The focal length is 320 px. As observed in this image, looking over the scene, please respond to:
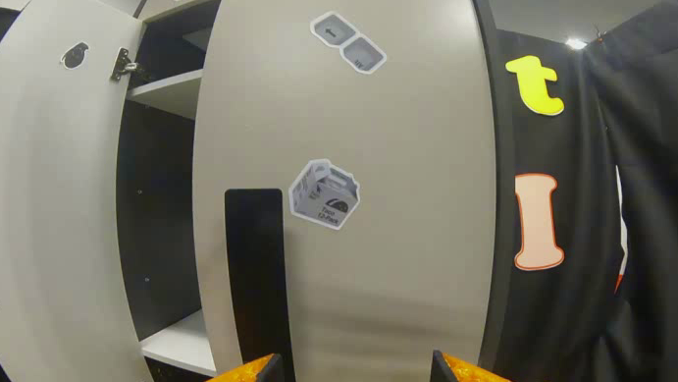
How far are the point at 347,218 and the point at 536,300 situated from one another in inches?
30.72

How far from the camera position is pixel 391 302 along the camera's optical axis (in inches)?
10.55

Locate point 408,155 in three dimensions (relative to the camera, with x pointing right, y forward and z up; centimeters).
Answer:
(6.1, 26.7, 3.6)

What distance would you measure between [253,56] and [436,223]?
254 millimetres

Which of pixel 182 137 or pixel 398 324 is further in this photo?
pixel 182 137

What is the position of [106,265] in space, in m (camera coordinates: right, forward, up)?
(-0.338, 0.342, -0.107)

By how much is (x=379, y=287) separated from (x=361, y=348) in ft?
0.256

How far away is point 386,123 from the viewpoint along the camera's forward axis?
0.882 ft

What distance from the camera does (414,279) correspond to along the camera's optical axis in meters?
0.267

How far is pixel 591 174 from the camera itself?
0.751m

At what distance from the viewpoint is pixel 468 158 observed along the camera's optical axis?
26.5cm

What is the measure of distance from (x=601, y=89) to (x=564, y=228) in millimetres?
602

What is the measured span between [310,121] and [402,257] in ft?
0.531

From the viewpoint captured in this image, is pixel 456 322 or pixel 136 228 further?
pixel 136 228

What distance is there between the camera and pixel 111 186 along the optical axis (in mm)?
368

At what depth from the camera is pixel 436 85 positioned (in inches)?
10.54

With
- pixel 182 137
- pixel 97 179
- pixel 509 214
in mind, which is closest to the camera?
pixel 509 214

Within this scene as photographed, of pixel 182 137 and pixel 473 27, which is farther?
pixel 182 137

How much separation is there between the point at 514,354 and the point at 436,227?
2.611 feet

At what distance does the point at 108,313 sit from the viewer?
0.323 meters

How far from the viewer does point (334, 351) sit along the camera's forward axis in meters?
0.272

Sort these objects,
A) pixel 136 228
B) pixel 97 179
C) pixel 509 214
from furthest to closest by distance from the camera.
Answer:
pixel 136 228 → pixel 97 179 → pixel 509 214

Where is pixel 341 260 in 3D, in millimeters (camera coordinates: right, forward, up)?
(2, 270, -70)
